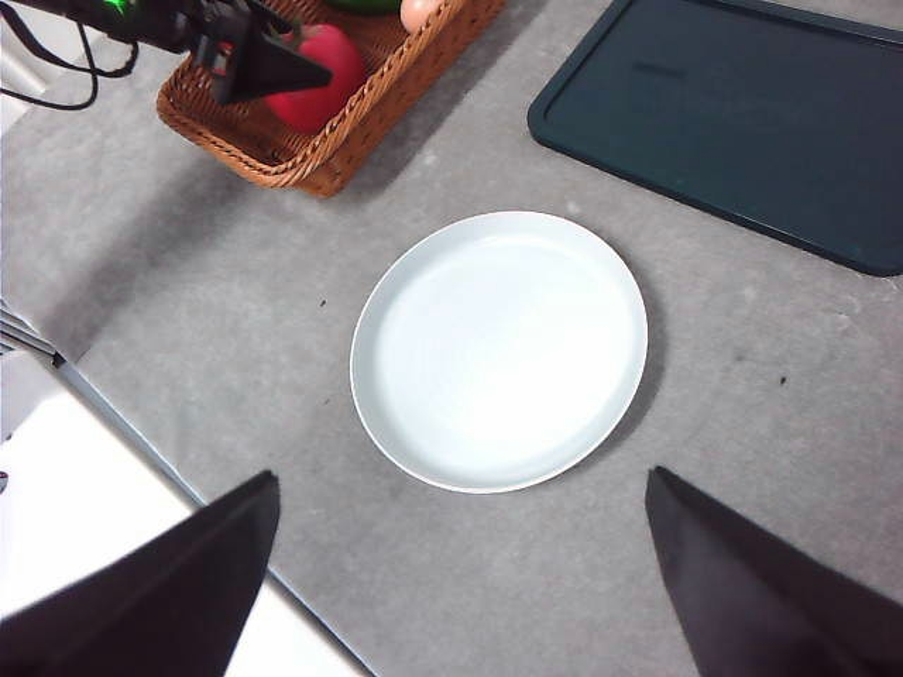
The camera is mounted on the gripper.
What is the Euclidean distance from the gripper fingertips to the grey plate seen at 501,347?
roughly 27.8 cm

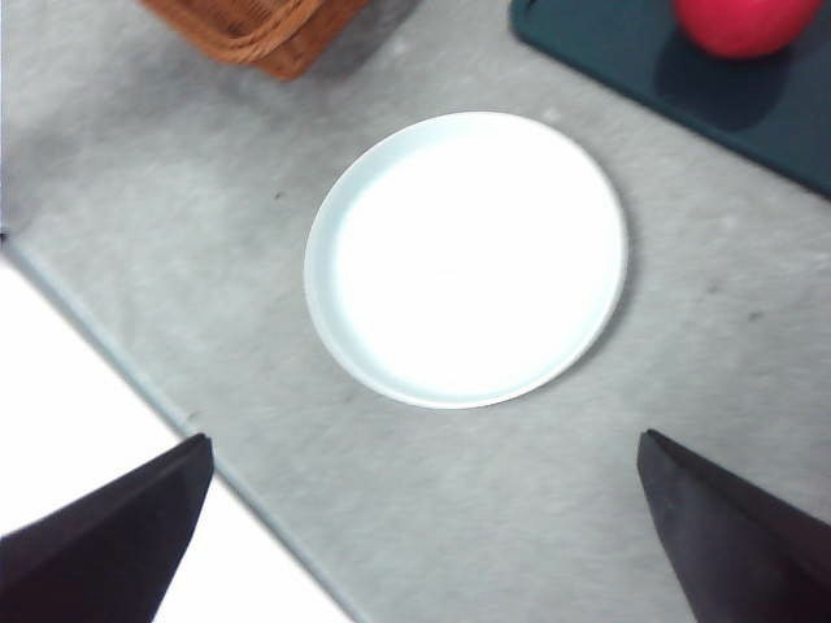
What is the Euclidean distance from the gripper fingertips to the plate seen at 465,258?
roughly 23.9 cm

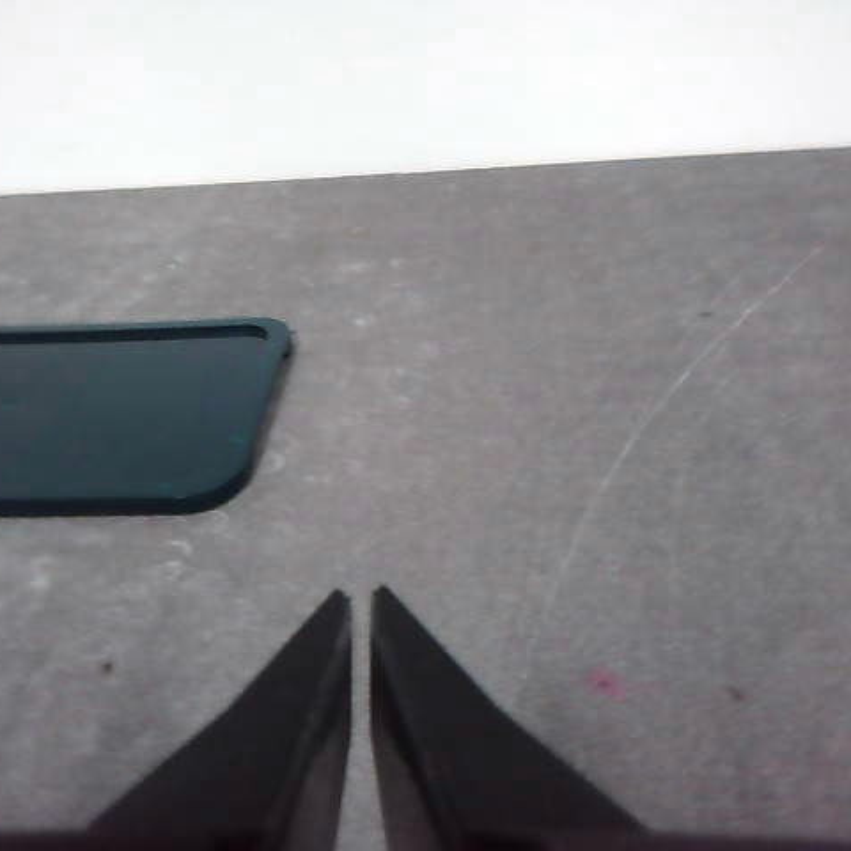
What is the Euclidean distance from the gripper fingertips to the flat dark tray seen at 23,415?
roughly 32.5 cm

